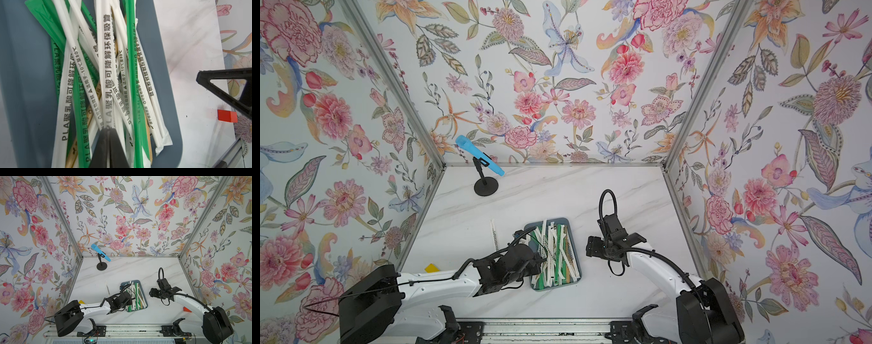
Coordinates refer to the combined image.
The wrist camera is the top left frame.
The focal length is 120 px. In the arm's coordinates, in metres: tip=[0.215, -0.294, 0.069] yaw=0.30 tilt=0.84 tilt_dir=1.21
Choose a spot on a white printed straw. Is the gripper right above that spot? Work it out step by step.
White printed straw: pixel (106, 55)
Where the gripper would land: (90, 125)
Offset right in the picture ≈ 0.009 m
Offset up in the picture ≈ 0.066 m
Picture right, in the arm's axes = (cos(yaw), sin(yaw)) = (cos(0.30), sin(0.30)) = (0.955, 0.296)
Picture up, in the arm's axes = (-sin(yaw), cos(yaw)) = (-0.296, 0.955)
Move = offset right × picture right + offset up × picture up = 0.009 × (0.955, 0.296) + 0.066 × (-0.296, 0.955) = (-0.011, 0.066) m
New position = tip + move = (0.215, -0.294) + (-0.011, 0.066) = (0.204, -0.228) m
Distance to move = √((-0.011)² + 0.066²) = 0.067 m
Lined up (within 0.02 m)? 0.067 ≥ 0.02, so no
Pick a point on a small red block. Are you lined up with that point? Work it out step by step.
Small red block: pixel (227, 115)
Where the gripper would land: (90, 125)
Offset right in the picture ≈ 0.438 m
Offset up in the picture ≈ -0.041 m, ignoring height (the point only appears above the landing spot because of the viewpoint)
Picture right, in the arm's axes = (cos(yaw), sin(yaw)) = (cos(0.30), sin(0.30)) = (0.955, 0.296)
Picture up, in the arm's axes = (-sin(yaw), cos(yaw)) = (-0.296, 0.955)
Move = offset right × picture right + offset up × picture up = 0.438 × (0.955, 0.296) + (-0.041) × (-0.296, 0.955) = (0.430, 0.090) m
New position = tip + move = (0.215, -0.294) + (0.430, 0.090) = (0.645, -0.204) m
Distance to move = √(0.430² + 0.090²) = 0.439 m
Lined up (within 0.02 m)? 0.439 ≥ 0.02, so no
